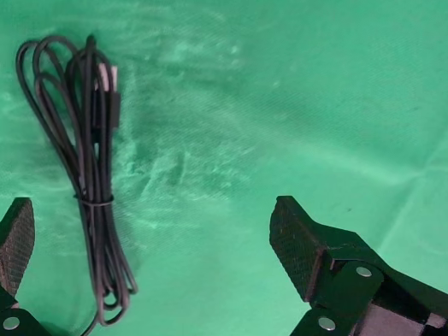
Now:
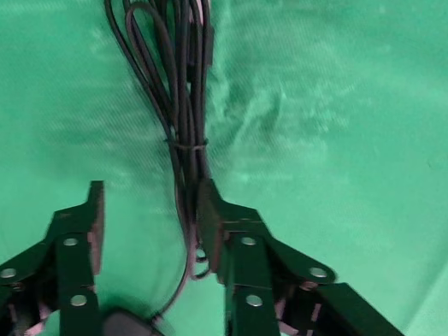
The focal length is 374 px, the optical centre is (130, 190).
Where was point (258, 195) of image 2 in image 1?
[167, 241]
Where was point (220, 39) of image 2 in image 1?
[125, 105]
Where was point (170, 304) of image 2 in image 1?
[86, 334]
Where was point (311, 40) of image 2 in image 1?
[213, 107]
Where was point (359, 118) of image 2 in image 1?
[259, 176]
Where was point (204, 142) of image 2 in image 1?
[110, 198]
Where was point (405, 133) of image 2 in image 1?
[303, 190]
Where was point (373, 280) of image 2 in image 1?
[277, 317]
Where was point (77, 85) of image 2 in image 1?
out of view
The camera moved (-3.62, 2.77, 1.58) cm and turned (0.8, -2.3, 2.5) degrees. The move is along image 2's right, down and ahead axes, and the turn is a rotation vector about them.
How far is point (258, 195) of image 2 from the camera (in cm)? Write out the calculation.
Match in image 1: (167, 241)
Lens distortion: small
With the camera's turn undone = (167, 241) rotated by (-0.8, 2.3, -2.5) degrees = (185, 245)
Shift in x = 185 − 258 = -73 px
Pixels from centre = 185 − 130 = 55 px
Depth = (focal length × move right − pixels from centre × move ahead) / shift = (374 × (-3.62) − 55 × 1.58) / (-73) = (-1353.88 − 86.9) / (-73) = -1440.78 / (-73) = 19.7 cm
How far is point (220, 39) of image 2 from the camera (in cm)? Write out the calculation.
Match in image 1: (125, 105)
Lens distortion: small
With the camera's turn undone = (125, 105) rotated by (-0.8, 2.3, -2.5) degrees = (136, 110)
Shift in x = 136 − 220 = -84 px
Pixels from centre = 136 − 130 = 6 px
Depth = (focal length × move right − pixels from centre × move ahead) / shift = (374 × (-3.62) − 6 × 1.58) / (-84) = (-1353.88 − 9.48) / (-84) = -1363.36 / (-84) = 16.2 cm
